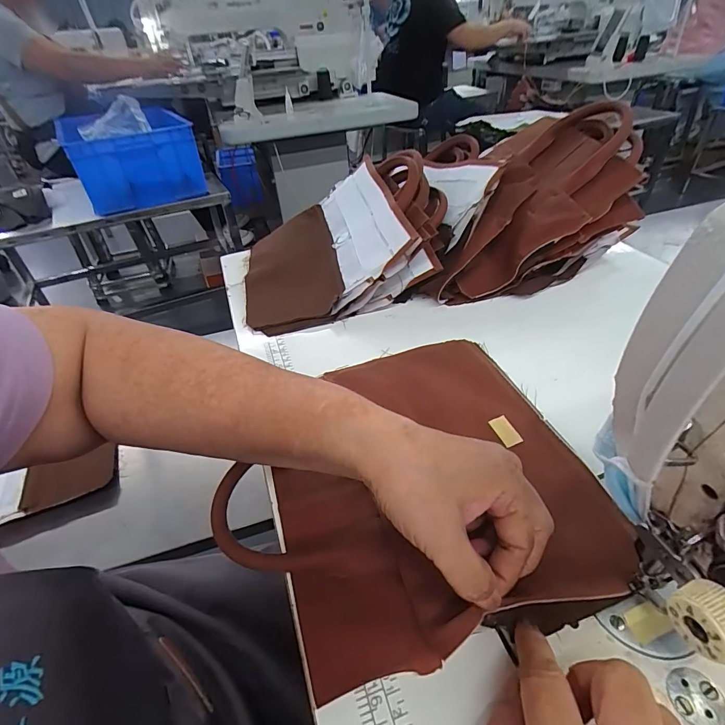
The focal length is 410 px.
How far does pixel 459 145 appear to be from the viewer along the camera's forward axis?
1.918 ft

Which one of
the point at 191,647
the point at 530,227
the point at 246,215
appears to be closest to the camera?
the point at 191,647

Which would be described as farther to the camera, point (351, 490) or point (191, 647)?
point (191, 647)

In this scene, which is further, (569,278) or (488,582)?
(569,278)

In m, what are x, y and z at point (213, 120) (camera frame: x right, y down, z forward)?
(-0.654, -1.066, 1.792)

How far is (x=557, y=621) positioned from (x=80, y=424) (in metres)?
0.317

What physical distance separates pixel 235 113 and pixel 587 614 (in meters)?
1.715

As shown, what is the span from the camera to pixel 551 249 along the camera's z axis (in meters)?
0.454

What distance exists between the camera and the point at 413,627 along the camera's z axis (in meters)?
0.224

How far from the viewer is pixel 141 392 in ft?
0.845

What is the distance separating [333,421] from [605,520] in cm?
19.7

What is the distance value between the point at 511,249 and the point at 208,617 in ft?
1.606

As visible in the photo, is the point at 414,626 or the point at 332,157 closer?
the point at 414,626

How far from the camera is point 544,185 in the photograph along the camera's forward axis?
0.509 metres

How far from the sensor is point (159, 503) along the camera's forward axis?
0.628 metres

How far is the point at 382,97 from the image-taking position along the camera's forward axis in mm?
1681

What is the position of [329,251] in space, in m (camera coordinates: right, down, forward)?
(-0.044, -0.146, 0.538)

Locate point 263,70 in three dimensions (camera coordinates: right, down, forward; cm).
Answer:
(-39.9, -118.3, 164.8)

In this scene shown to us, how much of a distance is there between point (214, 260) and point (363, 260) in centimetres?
184.7

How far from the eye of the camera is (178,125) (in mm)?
1193

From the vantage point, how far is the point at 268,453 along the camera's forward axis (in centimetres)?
25.6

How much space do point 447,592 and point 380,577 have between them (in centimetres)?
4.0

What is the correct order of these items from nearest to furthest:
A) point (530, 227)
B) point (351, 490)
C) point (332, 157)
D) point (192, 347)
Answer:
1. point (192, 347)
2. point (351, 490)
3. point (530, 227)
4. point (332, 157)
